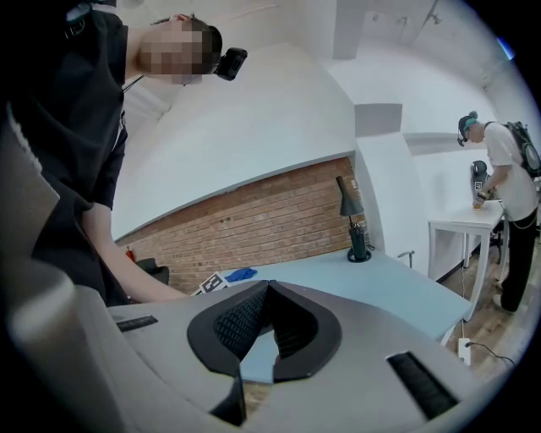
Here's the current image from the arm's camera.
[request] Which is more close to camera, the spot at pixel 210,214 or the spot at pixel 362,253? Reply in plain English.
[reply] The spot at pixel 362,253 is the nearer one.
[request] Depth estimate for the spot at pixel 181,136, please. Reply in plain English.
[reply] Its depth is about 100.1 centimeters.
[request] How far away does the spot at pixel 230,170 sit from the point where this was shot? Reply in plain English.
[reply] That's 90.0 centimeters.
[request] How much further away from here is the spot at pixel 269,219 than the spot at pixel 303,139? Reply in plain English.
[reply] My estimate is 20.4 centimeters.
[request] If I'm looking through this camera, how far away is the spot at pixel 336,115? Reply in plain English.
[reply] The camera is 72.8 centimeters from the spot at pixel 336,115.
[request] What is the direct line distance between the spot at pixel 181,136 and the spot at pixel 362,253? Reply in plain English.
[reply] Around 178.1 centimeters, point to point.
